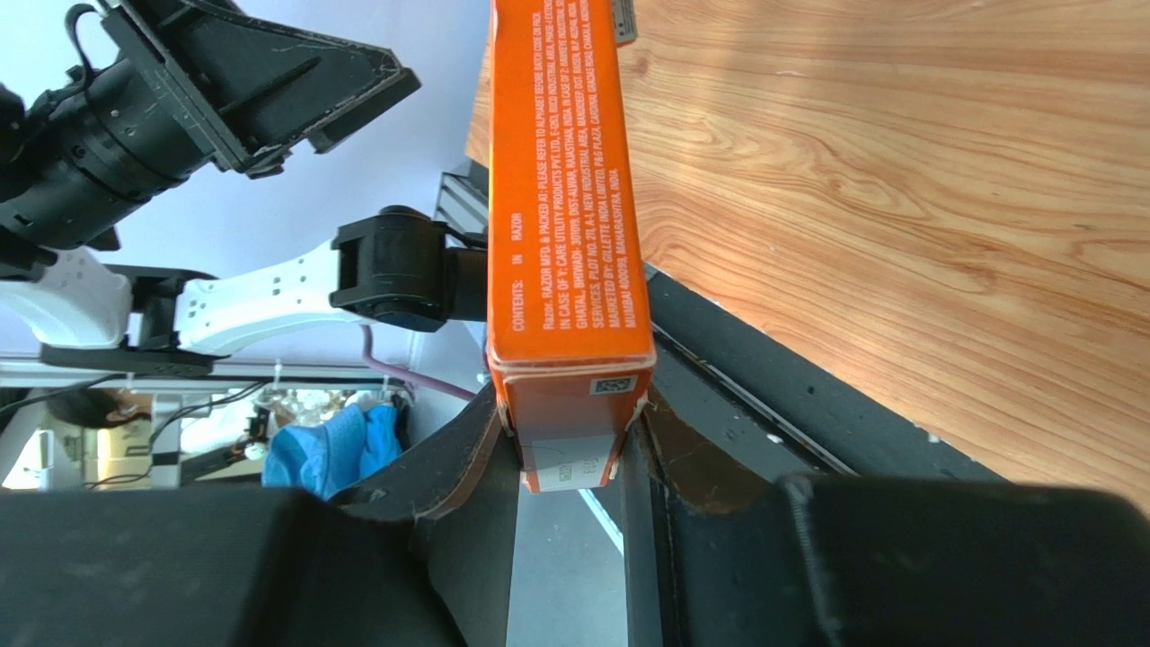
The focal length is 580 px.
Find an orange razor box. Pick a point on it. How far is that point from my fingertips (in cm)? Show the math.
Where the fingertips would meet: pixel (565, 388), depth ≈ 14.9 cm
Orange razor box: pixel (561, 202), depth ≈ 9.5 cm
Ahead = object depth - fingertip depth = 9.5 - 14.9 = -5.4 cm
Right of the fingertips ≈ -0.1 cm
Down from the fingertips ≈ -3.7 cm
Total distance = sqrt(ahead^2 + right^2 + down^2) = sqrt((-5.4)^2 + (-0.1)^2 + (-3.7)^2) = 6.5 cm
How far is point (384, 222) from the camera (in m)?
0.44
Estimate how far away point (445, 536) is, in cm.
5.9
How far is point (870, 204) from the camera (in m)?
0.23
